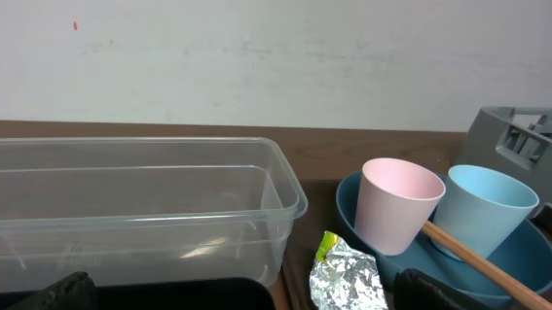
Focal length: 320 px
- Ignoring left-right and up-down, how far ahead of the fingers along the tool axis is the chopstick at pixel <527, 296>?
(A) 5.2 cm (B) 18.4 cm (C) 9.8 cm (D) 34.5 cm
- C
- What's the distance from my viewpoint to the pink cup at pixel <388, 217>?
(A) 3.2 cm (B) 14.0 cm (C) 6.7 cm (D) 29.6 cm
- D
- Lateral shift needed to align the end effector with the pink cup at pixel <388, 217>?
(A) right 13.8 cm (B) left 13.8 cm
- A
- What lateral offset separates the chopstick at pixel <527, 296> from the gripper's fingertips?
(A) left 21.0 cm (B) right 21.0 cm
- B
